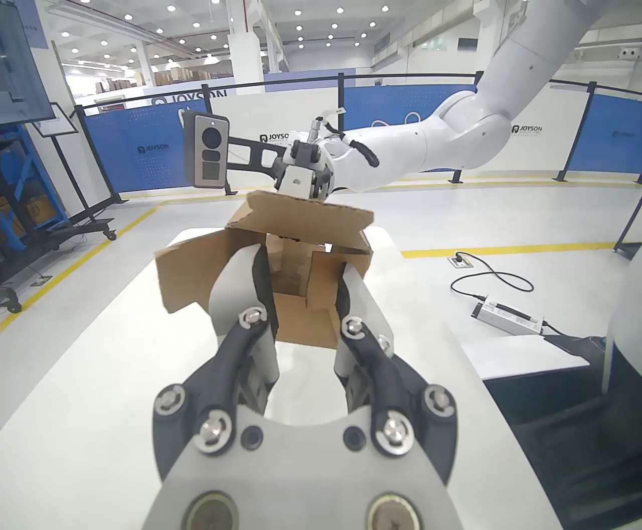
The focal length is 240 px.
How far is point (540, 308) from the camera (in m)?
1.183
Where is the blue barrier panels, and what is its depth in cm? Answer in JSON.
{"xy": [126, 151], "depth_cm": 280.3}
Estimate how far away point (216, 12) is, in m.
3.904
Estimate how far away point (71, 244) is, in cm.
212.0
